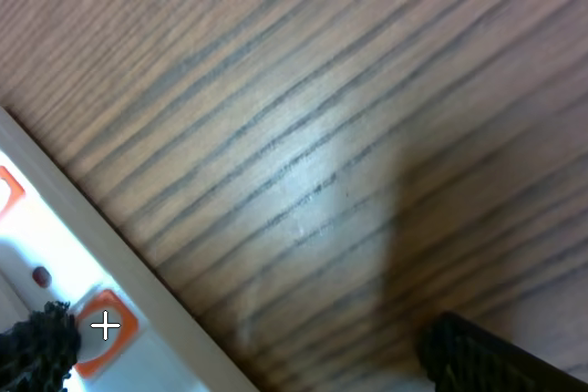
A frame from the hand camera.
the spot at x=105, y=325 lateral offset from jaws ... Left 4 centimeters.
